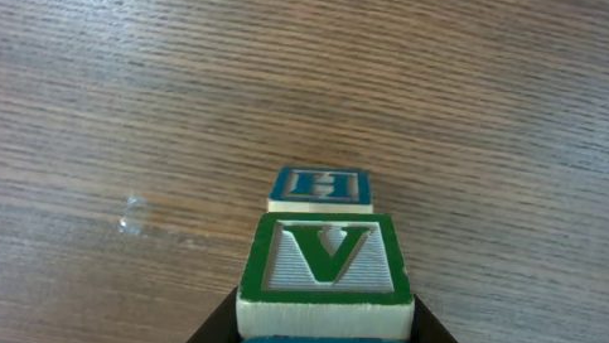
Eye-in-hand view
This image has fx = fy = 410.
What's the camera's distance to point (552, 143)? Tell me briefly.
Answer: Around 13.4 cm.
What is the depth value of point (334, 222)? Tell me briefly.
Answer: Roughly 9.4 cm.
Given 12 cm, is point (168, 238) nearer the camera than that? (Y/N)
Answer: N
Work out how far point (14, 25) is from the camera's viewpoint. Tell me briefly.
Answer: Roughly 13.4 cm.
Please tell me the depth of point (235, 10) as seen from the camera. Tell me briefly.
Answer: Its depth is about 12.7 cm.
